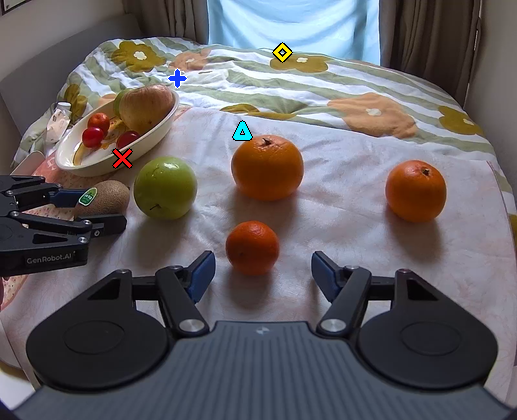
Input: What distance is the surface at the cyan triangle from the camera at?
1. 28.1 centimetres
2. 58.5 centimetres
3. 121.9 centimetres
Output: 1. 28.1 centimetres
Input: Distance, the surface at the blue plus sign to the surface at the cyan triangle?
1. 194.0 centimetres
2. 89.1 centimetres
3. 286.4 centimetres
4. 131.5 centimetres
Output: 2. 89.1 centimetres
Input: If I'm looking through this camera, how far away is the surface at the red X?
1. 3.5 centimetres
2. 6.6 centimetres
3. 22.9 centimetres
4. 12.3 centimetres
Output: 3. 22.9 centimetres
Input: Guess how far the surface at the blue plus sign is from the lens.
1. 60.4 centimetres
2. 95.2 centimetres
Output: 2. 95.2 centimetres
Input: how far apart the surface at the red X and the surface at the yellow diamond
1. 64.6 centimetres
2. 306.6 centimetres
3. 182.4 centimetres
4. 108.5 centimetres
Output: 4. 108.5 centimetres
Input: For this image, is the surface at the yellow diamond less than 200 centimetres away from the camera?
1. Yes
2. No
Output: 1. Yes
